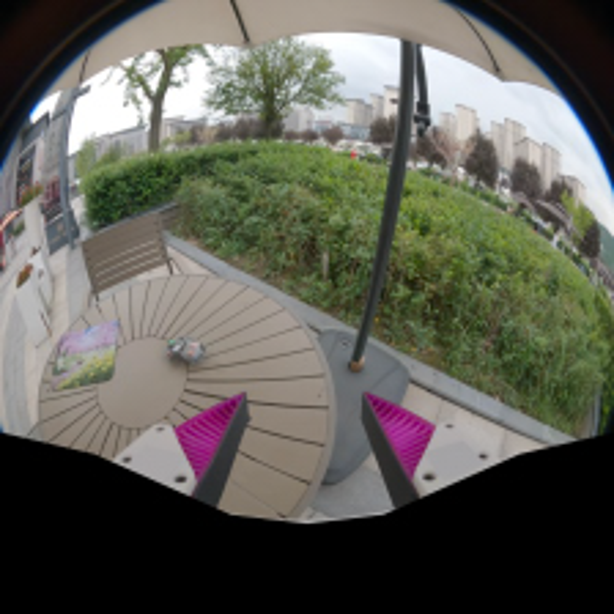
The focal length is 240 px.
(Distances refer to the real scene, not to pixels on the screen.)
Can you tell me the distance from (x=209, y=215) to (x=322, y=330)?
1829mm

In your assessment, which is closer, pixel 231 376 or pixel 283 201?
pixel 231 376

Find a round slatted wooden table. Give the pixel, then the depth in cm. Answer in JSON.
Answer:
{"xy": [248, 357], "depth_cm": 49.5}

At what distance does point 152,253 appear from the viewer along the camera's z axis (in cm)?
105.4

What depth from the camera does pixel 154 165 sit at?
2.55 m

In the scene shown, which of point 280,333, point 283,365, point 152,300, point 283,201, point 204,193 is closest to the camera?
point 283,365

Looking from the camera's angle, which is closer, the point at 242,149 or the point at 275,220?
the point at 275,220

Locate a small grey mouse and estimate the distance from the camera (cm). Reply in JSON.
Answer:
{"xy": [187, 352], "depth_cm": 45.1}

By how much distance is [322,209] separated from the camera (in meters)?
1.89

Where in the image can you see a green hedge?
[412, 234]

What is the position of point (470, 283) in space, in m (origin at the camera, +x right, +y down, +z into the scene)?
(1.025, -0.141, 1.253)

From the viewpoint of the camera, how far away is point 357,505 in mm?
783

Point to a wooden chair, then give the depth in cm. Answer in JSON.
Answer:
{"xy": [124, 256], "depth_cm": 95.2}

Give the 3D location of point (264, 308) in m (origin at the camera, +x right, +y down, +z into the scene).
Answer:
(-0.113, 0.006, 0.626)

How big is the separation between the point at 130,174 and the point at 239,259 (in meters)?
2.31

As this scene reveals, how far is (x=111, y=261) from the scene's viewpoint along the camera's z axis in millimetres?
903

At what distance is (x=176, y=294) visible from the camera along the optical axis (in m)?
0.64

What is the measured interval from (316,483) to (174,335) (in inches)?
17.89

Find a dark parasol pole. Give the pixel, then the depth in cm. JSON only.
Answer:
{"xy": [396, 193], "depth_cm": 66.6}

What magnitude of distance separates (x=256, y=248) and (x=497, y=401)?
254.8cm

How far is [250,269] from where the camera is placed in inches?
87.40

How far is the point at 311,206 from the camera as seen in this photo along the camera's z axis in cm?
192.2
